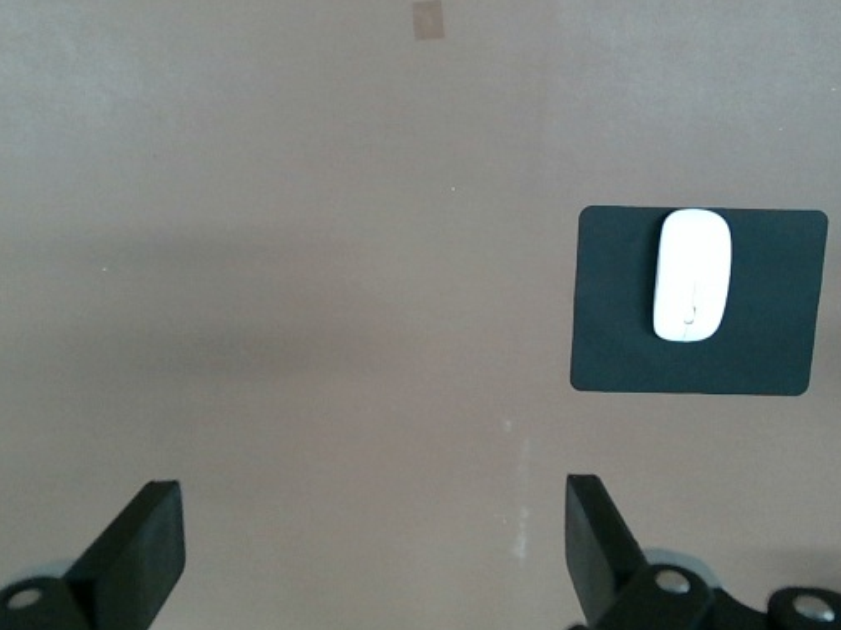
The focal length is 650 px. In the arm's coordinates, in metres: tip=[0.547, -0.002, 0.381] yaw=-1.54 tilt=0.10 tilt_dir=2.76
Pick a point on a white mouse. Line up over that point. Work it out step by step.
White mouse: at (698, 238)
Where the gripper would land: (424, 237)
Gap right in the picture ≈ 0.225 m
Gap up in the picture ≈ -0.001 m
Picture right, in the arm's axes = (cos(yaw), sin(yaw)) = (cos(-1.54), sin(-1.54)) = (0.031, -1.000)
Picture up, in the arm's axes = (-sin(yaw), cos(yaw)) = (1.000, 0.031)
Move = gap right · picture right + gap up · picture up = 0.225 · (0.031, -1.000) + (-0.001) · (1.000, 0.031) = (0.006, -0.225) m
Target = tip + move = (0.547, -0.002) + (0.006, -0.225) = (0.553, -0.227) m
Length of the move = √(0.006² + (-0.225)²) = 0.225 m
Lined up already (within 0.02 m)? 0.225 ≥ 0.02, so no
